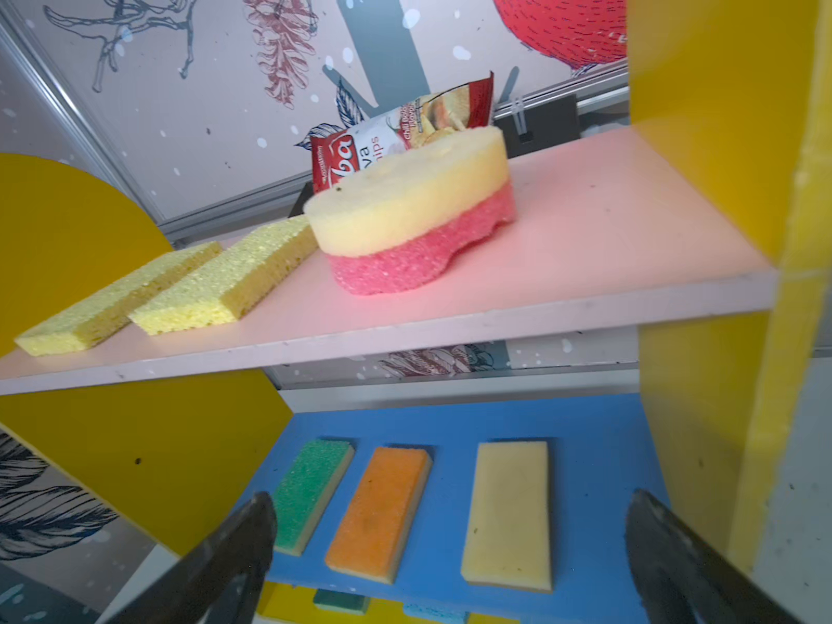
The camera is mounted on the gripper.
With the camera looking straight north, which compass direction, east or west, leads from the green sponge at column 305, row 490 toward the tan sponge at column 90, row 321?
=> west
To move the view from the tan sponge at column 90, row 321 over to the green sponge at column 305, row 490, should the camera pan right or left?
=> right
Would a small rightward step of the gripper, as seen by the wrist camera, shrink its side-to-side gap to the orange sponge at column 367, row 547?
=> no
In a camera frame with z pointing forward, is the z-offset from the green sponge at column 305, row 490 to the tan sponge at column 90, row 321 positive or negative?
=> negative
